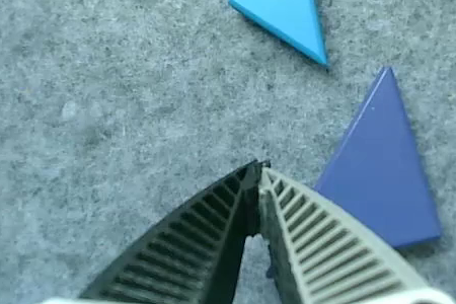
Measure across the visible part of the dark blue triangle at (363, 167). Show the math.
True span ≈ 2.7 cm
Edge pixels: (317, 182), (417, 151)
Apparent span = √((417 - 317)² + (182 - 151)²) = 105 px
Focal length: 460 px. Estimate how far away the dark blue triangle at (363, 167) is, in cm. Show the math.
Distance from the camera = focal length × true span / apparent span = 460 × 2.7 / 105 = 11.8 cm
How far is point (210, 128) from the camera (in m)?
0.14
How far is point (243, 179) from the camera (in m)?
0.12
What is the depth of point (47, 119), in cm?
15.1
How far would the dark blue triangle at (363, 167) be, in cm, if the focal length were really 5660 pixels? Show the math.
Distance from the camera = focal length × true span / apparent span = 5660 × 2.7 / 105 = 145.5 cm
